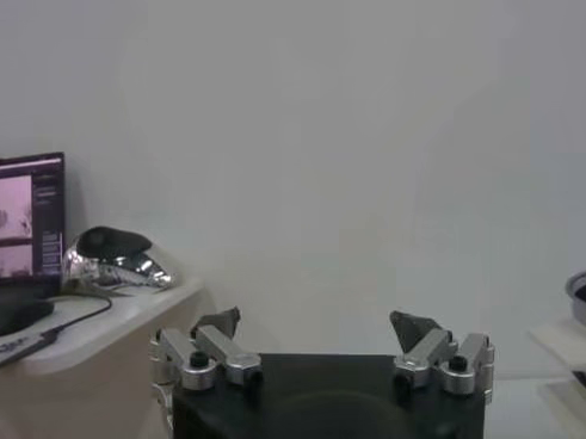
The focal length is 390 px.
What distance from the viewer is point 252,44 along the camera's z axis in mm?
689

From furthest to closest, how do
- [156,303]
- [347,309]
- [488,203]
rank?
[347,309] → [488,203] → [156,303]

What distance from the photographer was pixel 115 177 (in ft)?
2.470

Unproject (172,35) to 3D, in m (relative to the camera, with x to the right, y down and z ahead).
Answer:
(-0.219, -0.335, 0.717)

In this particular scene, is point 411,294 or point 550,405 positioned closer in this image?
point 550,405

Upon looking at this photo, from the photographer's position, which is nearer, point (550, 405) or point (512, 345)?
point (550, 405)

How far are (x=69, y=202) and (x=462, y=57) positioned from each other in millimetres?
760

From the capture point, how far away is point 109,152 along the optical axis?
75.2 cm

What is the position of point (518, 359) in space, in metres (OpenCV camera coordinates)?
(0.368, 0.228, 0.625)

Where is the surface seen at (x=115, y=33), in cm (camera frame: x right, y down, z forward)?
(-33.3, -34.7, 73.8)

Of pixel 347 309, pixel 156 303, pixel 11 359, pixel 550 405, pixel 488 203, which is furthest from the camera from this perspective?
pixel 347 309

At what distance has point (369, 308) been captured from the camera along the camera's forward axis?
670 mm

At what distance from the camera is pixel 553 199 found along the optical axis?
1.981ft

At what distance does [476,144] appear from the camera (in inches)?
24.51

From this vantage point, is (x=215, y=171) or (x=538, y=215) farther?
(x=215, y=171)

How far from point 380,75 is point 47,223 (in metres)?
0.658

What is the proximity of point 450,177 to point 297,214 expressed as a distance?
261mm

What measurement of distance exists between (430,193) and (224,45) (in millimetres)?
440

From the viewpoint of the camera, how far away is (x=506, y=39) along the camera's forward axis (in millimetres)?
607

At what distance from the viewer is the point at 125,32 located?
2.410 feet

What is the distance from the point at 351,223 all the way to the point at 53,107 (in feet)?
2.032

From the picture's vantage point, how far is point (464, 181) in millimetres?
629

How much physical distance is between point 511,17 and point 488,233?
34.2cm
